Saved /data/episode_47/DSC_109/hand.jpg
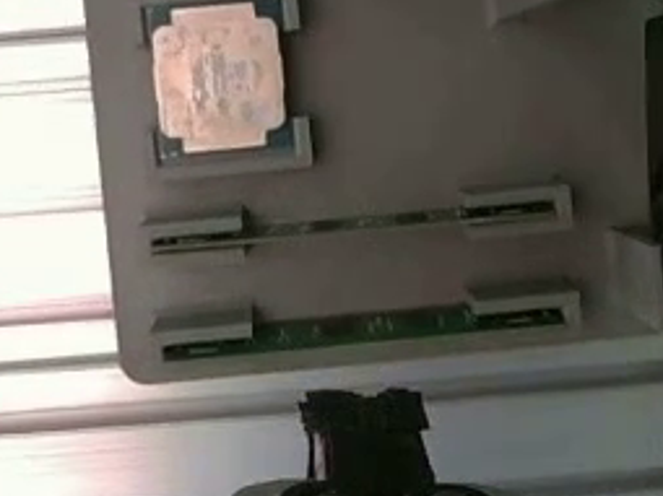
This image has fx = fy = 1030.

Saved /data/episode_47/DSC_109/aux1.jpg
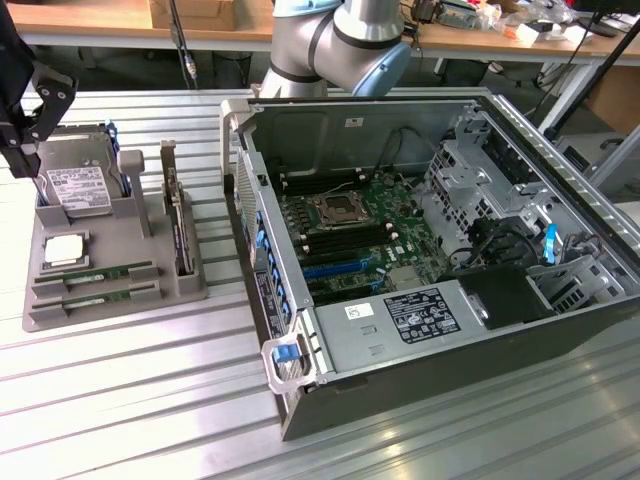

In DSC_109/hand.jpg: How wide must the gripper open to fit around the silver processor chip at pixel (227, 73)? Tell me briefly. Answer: I'd say 4.3 cm.
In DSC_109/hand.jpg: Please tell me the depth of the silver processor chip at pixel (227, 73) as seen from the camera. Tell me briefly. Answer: Maybe 34.9 cm.
